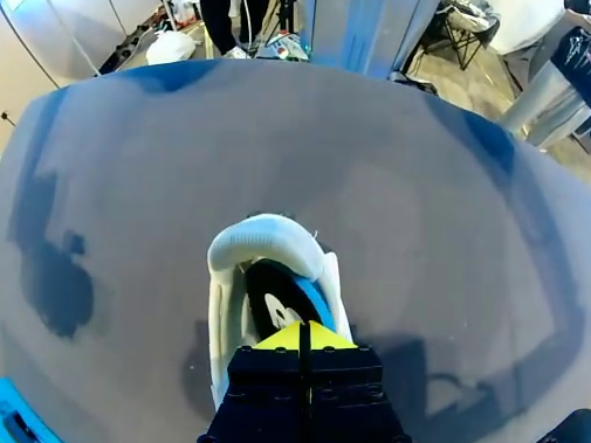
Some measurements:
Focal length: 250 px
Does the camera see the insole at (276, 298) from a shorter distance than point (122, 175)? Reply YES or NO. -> YES
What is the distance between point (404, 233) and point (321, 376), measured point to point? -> 0.18 meters
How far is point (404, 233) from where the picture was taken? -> 0.21 meters
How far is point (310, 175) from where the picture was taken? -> 0.23 meters
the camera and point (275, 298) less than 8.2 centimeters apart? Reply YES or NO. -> NO
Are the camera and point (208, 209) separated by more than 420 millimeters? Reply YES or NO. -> NO
